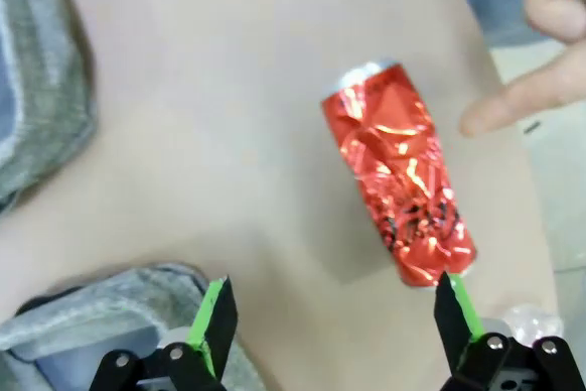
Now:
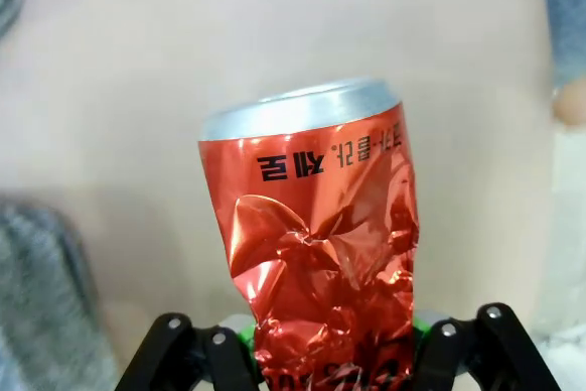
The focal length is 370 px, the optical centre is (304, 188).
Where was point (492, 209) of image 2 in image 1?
[481, 154]
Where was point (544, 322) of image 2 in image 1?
[583, 256]
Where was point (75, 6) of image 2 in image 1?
[150, 108]
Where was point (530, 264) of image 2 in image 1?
[523, 183]
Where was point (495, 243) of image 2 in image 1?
[492, 176]
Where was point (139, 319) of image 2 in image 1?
[267, 320]
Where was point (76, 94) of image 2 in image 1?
[175, 170]
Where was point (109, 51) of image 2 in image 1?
[192, 134]
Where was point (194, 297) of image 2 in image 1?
[305, 285]
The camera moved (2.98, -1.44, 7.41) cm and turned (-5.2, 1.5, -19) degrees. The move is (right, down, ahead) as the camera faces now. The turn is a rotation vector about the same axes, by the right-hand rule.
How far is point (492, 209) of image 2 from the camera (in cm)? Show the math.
In image 1: (481, 154)
Lens distortion: too large to triangulate
Depth by eye ≈ 15.9 cm
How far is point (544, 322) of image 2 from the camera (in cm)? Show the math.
In image 1: (583, 256)
Lens distortion: too large to triangulate
Depth by eye ≈ 123.5 cm
